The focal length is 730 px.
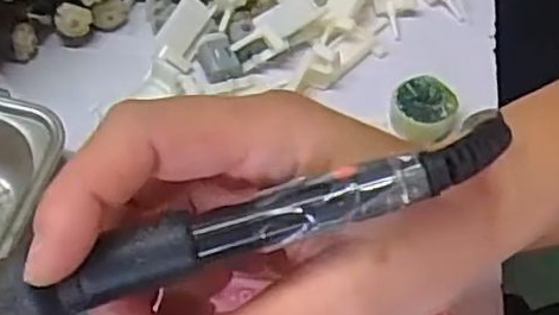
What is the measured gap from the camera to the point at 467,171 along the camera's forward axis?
19.0 centimetres

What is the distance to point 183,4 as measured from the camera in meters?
0.406

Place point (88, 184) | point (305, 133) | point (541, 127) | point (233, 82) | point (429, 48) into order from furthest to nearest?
1. point (429, 48)
2. point (233, 82)
3. point (541, 127)
4. point (305, 133)
5. point (88, 184)

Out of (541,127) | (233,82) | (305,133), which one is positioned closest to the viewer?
(305,133)

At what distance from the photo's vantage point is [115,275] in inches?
7.18

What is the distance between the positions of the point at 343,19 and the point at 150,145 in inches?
9.96

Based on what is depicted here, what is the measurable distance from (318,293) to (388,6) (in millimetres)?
277

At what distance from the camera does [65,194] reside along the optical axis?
0.554 feet

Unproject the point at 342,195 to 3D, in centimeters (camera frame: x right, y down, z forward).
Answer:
(1.6, 1.0, 18.6)

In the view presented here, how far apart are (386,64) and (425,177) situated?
0.799 ft

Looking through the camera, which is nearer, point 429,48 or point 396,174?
point 396,174

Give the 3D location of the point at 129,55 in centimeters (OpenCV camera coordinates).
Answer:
(-8.3, -5.7, 40.5)

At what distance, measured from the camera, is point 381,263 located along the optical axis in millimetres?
196

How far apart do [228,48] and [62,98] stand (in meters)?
0.091

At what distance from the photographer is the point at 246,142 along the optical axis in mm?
185

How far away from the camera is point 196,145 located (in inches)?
7.10

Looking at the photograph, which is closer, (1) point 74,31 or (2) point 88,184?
(2) point 88,184

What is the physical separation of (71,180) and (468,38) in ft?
1.047

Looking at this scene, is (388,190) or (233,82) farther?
(233,82)

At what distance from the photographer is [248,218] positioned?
18.6 centimetres

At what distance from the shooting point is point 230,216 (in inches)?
7.35

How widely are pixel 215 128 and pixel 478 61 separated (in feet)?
0.937

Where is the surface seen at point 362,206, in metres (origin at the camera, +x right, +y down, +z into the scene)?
(0.021, 0.012, 0.184)
